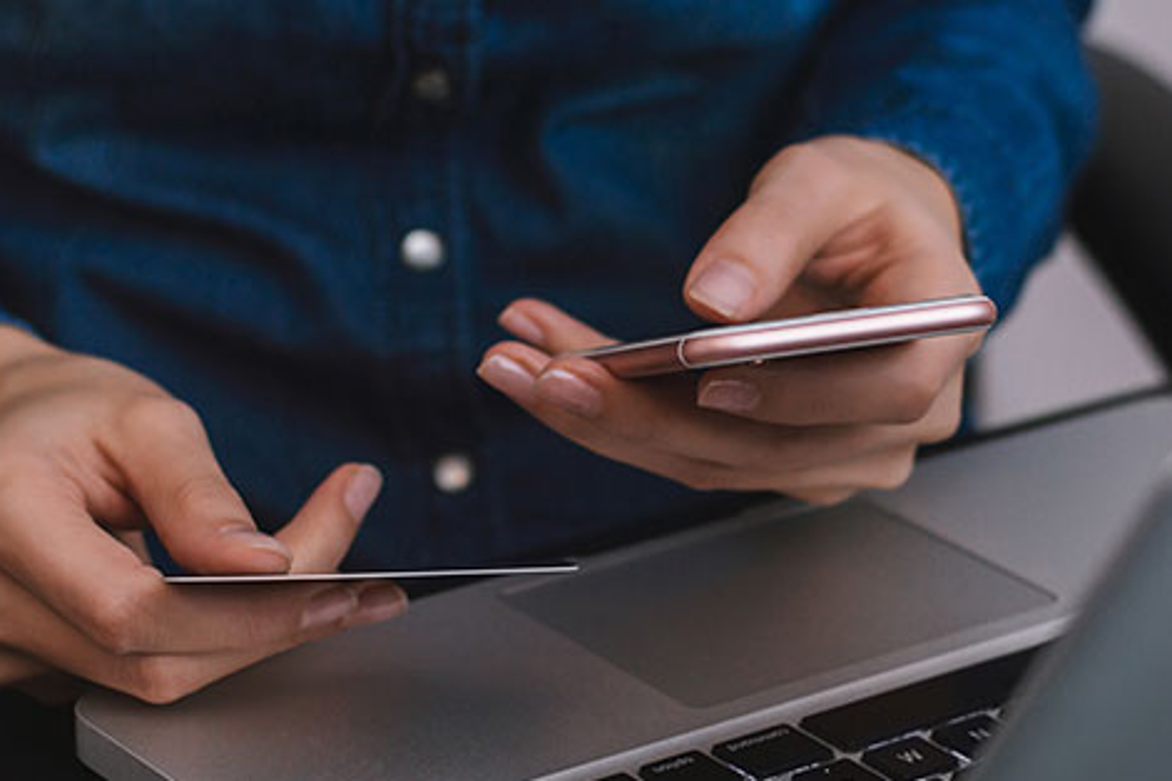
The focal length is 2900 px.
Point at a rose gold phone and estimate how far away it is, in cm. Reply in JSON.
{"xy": [797, 337], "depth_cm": 54.7}
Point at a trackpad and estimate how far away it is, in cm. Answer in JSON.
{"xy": [777, 603], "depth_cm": 65.9}
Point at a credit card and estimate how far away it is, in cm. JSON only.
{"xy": [399, 573], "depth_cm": 54.8}
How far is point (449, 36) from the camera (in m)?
0.80
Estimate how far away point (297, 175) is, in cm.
82.5
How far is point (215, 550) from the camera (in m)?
0.58
